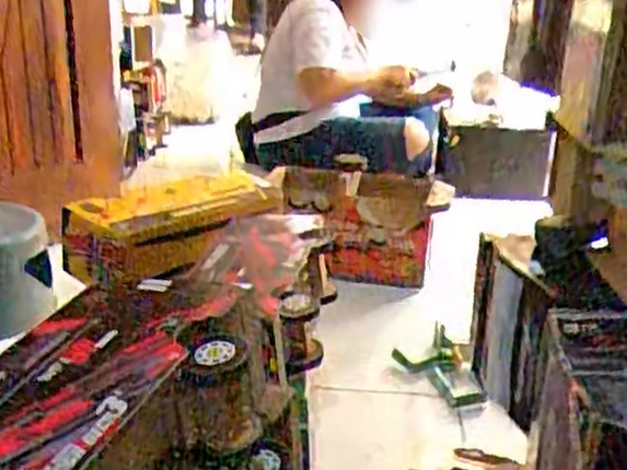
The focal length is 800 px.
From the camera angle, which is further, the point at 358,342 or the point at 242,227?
the point at 358,342

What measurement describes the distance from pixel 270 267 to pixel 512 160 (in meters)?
1.443

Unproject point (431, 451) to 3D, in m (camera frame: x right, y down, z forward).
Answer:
(0.153, 0.280, 1.036)

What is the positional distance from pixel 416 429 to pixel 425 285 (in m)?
0.454

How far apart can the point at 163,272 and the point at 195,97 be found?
1397mm

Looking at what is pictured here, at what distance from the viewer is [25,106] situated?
1450 millimetres

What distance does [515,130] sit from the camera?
2.112 m

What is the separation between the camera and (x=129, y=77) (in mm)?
2060

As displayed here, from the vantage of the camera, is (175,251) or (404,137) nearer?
(175,251)

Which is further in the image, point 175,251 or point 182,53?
point 182,53

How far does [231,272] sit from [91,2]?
36.40 inches

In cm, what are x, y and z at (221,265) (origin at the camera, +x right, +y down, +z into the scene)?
(-11.9, 3.9, 103.7)

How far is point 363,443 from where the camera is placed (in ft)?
3.449

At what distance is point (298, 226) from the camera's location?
108.0 cm

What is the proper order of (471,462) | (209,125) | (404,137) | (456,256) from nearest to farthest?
(471,462)
(456,256)
(404,137)
(209,125)

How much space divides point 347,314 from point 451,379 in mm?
349

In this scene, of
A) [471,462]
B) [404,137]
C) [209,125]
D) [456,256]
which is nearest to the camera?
[471,462]

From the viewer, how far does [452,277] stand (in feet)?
4.893

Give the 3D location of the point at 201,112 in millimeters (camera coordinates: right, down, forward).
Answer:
(-335, -370, 2397)

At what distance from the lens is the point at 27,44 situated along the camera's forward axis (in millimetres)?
1394

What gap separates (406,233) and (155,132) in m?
0.944

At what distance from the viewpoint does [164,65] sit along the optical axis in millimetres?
2421

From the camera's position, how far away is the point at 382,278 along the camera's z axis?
154.2cm
